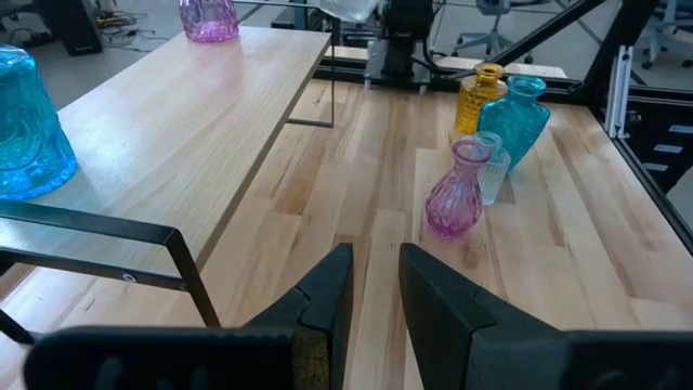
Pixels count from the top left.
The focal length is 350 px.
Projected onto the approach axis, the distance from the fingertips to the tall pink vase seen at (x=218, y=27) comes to 15 inches.
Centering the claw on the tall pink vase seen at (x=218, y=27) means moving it 7 inches to the left and 4 inches up.
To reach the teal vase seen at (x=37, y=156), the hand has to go left.
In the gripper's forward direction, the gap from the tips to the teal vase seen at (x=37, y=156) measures 5 inches.
